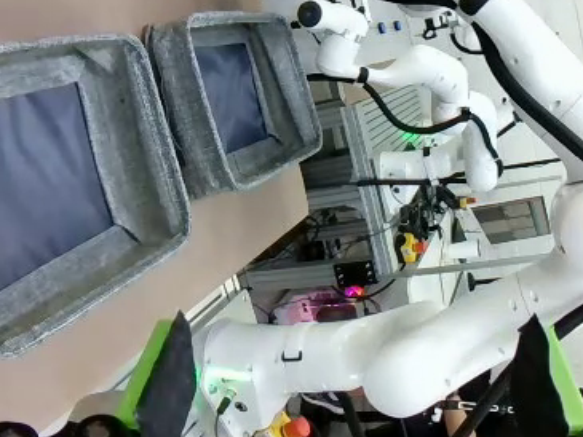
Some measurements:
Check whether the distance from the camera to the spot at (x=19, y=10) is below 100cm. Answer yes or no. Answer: yes
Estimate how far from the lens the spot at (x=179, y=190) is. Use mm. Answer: around 592mm
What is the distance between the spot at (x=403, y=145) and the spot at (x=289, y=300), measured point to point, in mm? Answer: around 1000mm
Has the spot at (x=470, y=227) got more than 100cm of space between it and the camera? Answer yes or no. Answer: yes
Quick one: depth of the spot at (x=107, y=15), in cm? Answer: around 61.6cm
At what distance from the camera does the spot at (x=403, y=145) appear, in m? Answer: around 2.020m
